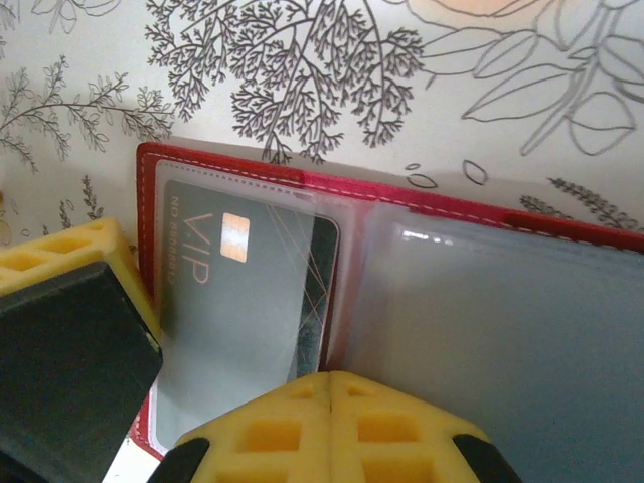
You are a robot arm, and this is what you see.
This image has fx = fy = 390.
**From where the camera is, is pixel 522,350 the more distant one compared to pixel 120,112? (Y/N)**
N

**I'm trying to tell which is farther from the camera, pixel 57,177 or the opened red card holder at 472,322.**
pixel 57,177

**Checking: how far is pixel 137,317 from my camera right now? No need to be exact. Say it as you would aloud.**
one hundred millimetres

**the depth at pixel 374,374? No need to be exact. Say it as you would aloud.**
ninety millimetres

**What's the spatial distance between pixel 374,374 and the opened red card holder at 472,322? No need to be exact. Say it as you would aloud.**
twenty-six millimetres

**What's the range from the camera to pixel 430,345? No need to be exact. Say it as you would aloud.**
eighty-two millimetres

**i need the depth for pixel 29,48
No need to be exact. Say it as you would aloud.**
one hundred forty millimetres

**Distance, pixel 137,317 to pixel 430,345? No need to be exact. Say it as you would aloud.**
seventy-two millimetres

